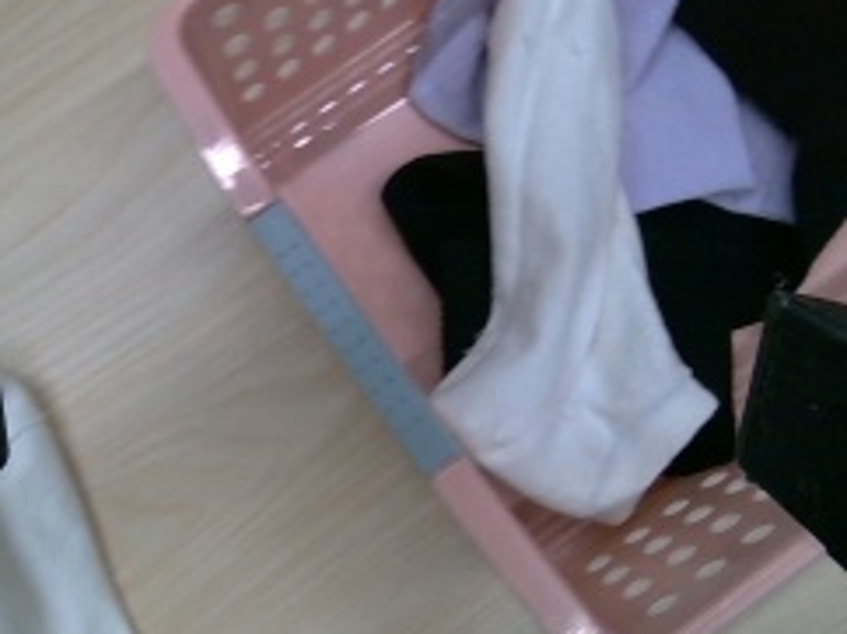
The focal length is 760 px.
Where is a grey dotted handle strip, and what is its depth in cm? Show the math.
Position in the image: (383, 376)
Edge pixels: (263, 210), (444, 464)
Span in pixels = √((444 - 263)² + (464 - 210)²) = 312 px
Real span ≈ 7.9 cm
Distance = focal length × real span / span in pixels = 760 × 7.9 / 312 = 19.2 cm
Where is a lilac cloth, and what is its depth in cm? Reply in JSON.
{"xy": [708, 152], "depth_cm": 26.2}
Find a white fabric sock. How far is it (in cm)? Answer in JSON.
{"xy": [572, 401], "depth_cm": 22.6}
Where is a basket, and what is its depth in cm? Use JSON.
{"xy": [285, 43], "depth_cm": 25.6}
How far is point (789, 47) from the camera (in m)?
0.262
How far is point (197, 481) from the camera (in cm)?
27.1
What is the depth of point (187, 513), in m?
0.270
